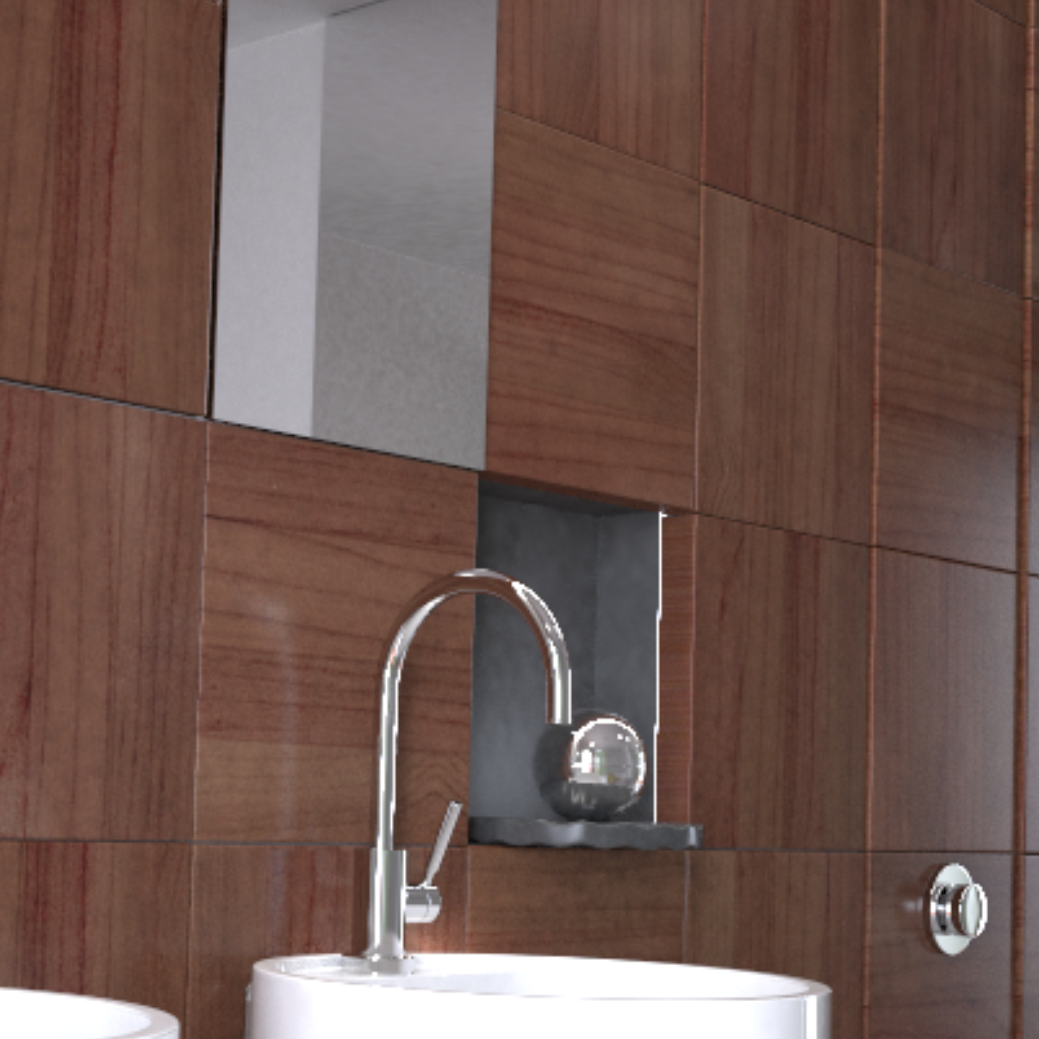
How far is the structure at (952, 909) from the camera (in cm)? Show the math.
Endpoints: (956, 863), (956, 954)
Physical size ≈ 9.8 cm
Apparent size = 954 - 863 = 91 px
Focal length ≈ 2290 px
Depth = focal length · physical size / apparent size = 2290 · 9.8 / 91 = 246.6 cm
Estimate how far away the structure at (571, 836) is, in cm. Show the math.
Endpoints: (469, 830), (702, 837)
Physical size ≈ 20.8 cm
Apparent size = √((702 - 469)² + (837 - 830)²) = 233 px
Depth = focal length · physical size / apparent size = 2290 · 20.8 / 233 = 204.4 cm
